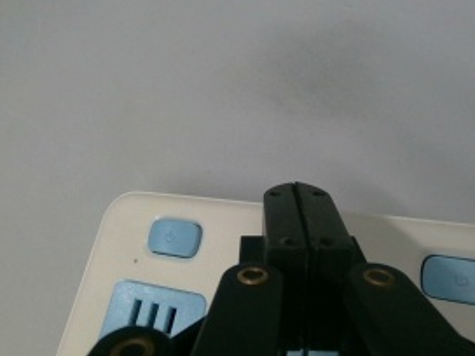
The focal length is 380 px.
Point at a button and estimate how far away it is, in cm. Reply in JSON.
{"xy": [173, 238], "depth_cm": 12.5}
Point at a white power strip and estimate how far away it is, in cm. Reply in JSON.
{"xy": [147, 231], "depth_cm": 12.9}
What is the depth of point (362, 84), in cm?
15.8
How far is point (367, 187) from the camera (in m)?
0.141
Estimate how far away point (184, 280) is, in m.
0.118
